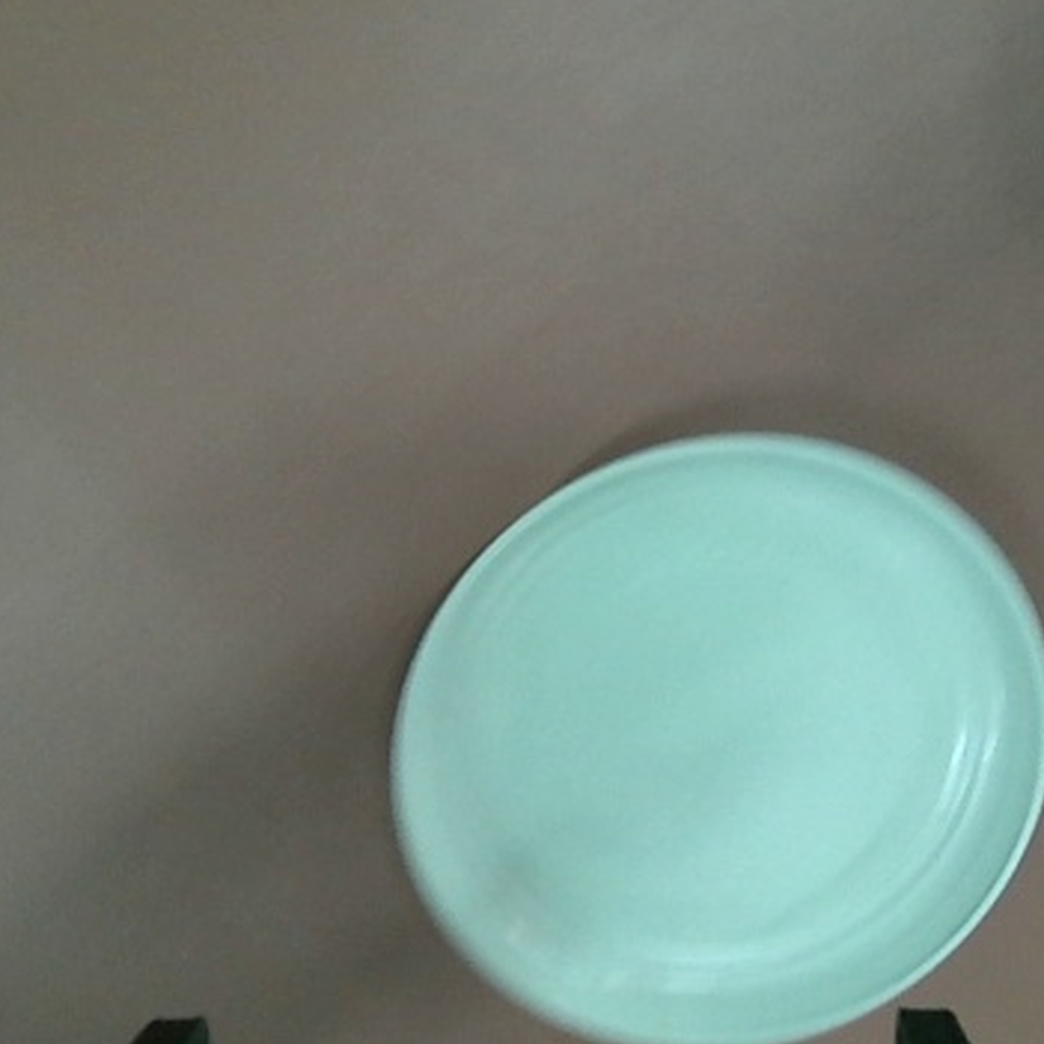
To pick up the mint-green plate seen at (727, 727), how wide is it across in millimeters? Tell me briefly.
The mint-green plate seen at (727, 727): about 203 mm.
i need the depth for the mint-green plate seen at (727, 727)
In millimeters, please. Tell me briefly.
About 362 mm.
